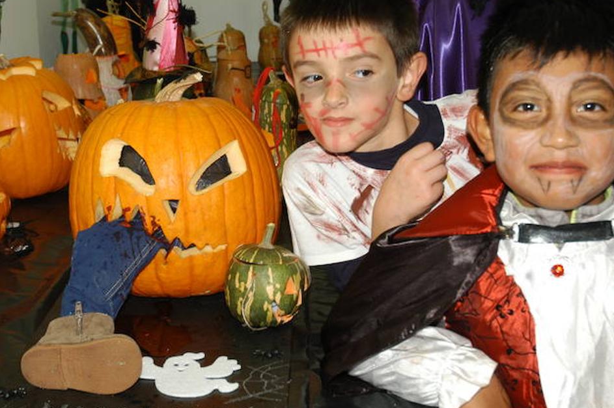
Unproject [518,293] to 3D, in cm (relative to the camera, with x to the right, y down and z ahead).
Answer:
(35, 15, 136)

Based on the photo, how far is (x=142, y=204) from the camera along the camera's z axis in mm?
1747

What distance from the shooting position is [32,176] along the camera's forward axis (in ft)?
7.85

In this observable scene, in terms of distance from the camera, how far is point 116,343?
1.32 metres

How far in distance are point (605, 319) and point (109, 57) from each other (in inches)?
93.9

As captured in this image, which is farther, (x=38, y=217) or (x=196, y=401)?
(x=38, y=217)

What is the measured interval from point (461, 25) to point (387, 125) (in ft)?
1.48

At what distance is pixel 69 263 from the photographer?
1.97 metres

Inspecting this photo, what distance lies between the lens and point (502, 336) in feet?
4.48

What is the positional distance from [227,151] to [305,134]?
4.96 feet

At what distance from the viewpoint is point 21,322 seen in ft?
5.36

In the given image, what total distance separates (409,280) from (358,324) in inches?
4.5

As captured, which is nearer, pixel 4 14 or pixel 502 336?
pixel 502 336

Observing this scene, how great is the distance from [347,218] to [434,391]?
506mm

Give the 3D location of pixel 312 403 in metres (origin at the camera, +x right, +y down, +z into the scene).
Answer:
(0.01, 0.32, 1.35)

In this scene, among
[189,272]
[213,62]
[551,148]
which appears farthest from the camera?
[213,62]

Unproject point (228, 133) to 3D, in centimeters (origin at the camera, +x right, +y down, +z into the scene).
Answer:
(-17, -16, 182)

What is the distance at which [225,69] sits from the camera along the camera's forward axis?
3.35m

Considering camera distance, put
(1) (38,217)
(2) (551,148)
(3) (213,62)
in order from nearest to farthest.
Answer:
(2) (551,148) < (1) (38,217) < (3) (213,62)

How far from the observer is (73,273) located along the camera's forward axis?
5.16ft

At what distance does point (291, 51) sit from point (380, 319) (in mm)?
654

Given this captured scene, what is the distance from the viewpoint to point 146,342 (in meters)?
1.57

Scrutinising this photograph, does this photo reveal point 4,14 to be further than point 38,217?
Yes
